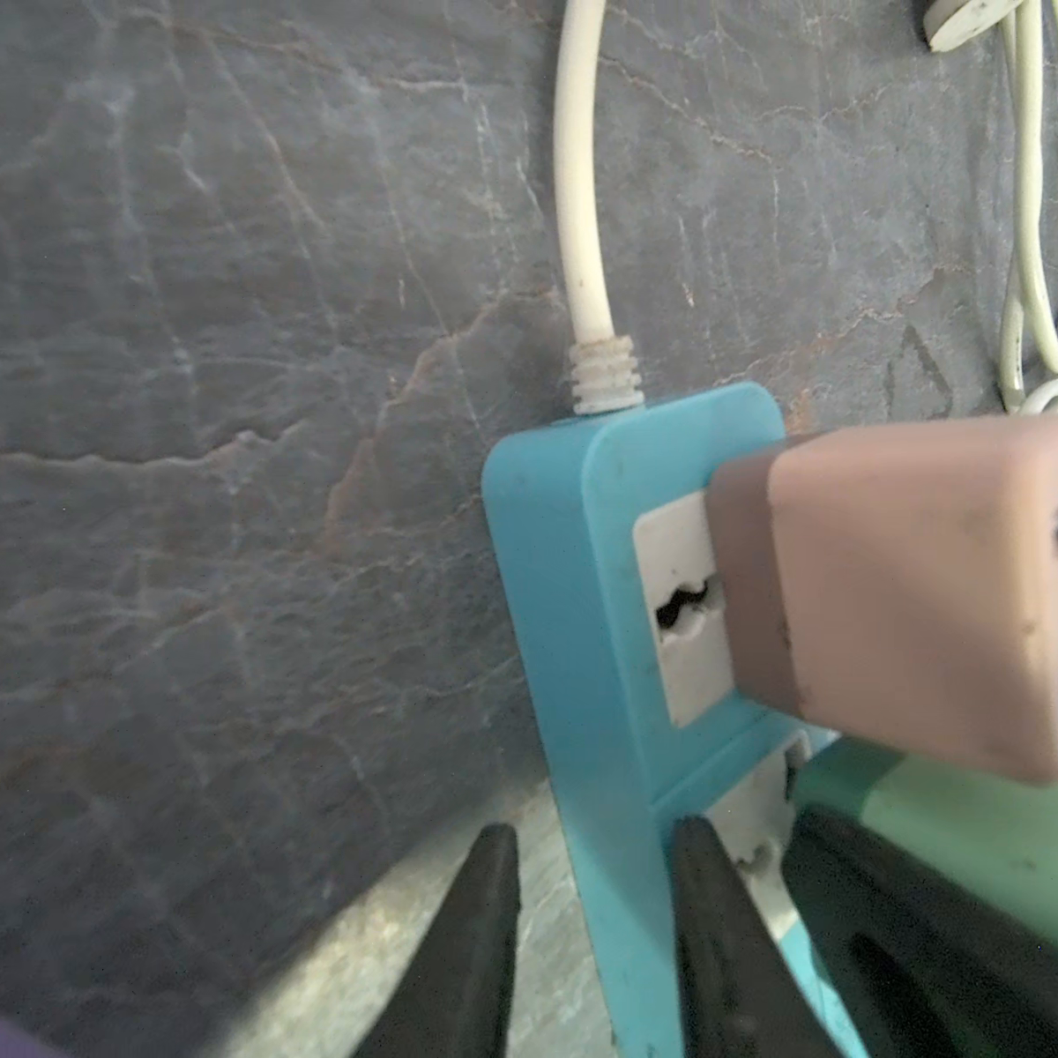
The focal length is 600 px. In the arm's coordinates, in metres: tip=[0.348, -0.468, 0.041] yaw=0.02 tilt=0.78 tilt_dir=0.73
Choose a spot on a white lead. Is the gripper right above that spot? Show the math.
White lead: at (580, 183)
Spot straight below the gripper: (502, 808)
Offset right in the picture ≈ 0.010 m
Offset up in the picture ≈ 0.110 m
Picture right, in the arm's axes = (cos(yaw), sin(yaw)) = (cos(0.02), sin(0.02)) = (1.000, 0.020)
Picture up, in the arm's axes = (-sin(yaw), cos(yaw)) = (-0.020, 1.000)
Move = offset right * picture right + offset up * picture up = 0.010 * (1.000, 0.020) + 0.110 * (-0.020, 1.000) = (0.008, 0.110) m
New position = tip + move = (0.348, -0.468) + (0.008, 0.110) = (0.356, -0.358) m
Distance to move = sqrt(0.008^2 + 0.110^2) = 0.110 m
Lined up (within 0.02 m)? 0.110 >= 0.02, so no
